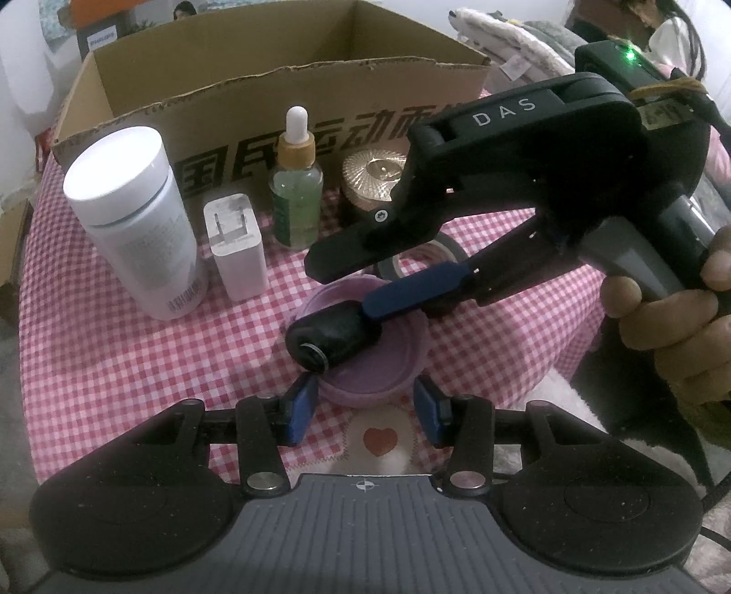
At what distance from the camera does the red-checked tablecloth @ (114,357) appear? Measure in centimetres. Round it. Leave out the unit.
17
which is nearer, the small black cylinder @ (333,336) or pixel (274,36)
small black cylinder @ (333,336)
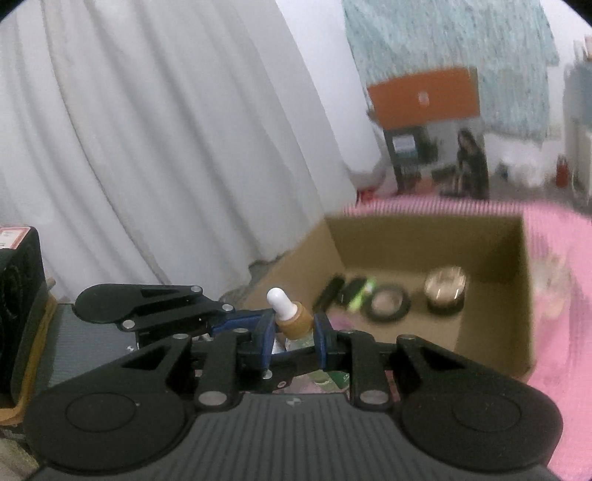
At what distance from the camera does the round metal tin @ (446,291) appear? Measure in centimetres. Round it. Leave out the unit.
31
which is nearer, the black-rimmed round compact @ (389,304) or the open cardboard box @ (492,333)
open cardboard box
